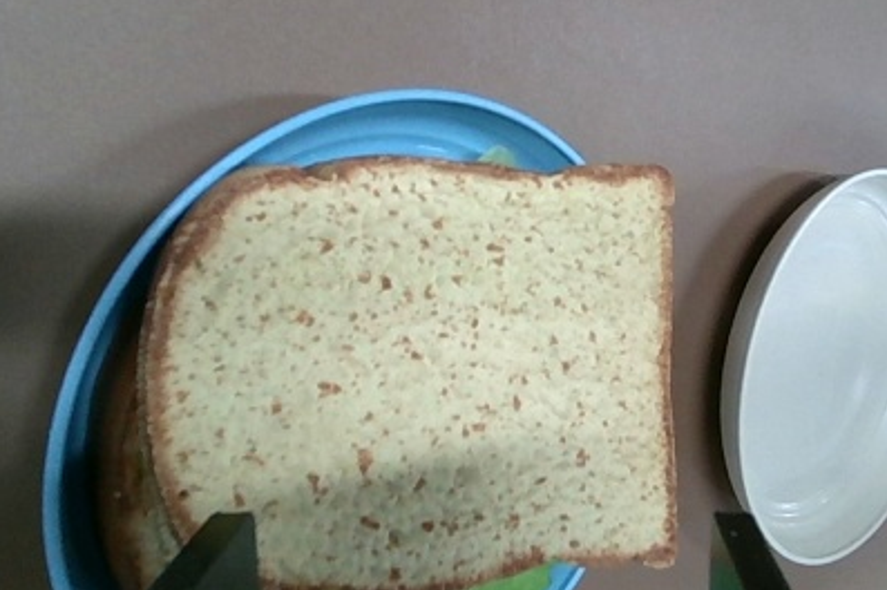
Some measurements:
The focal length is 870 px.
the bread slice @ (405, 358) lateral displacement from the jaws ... 2.4 cm to the left.
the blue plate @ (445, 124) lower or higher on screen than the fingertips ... Higher.
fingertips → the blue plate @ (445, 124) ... 13.6 cm.
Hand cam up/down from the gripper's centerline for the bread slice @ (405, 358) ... Up.
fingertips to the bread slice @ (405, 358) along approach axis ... 5.7 cm.
